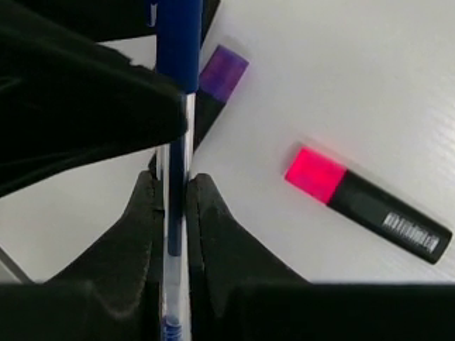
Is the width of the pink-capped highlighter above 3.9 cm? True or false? False.
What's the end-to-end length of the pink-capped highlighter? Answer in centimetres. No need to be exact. 11 cm.
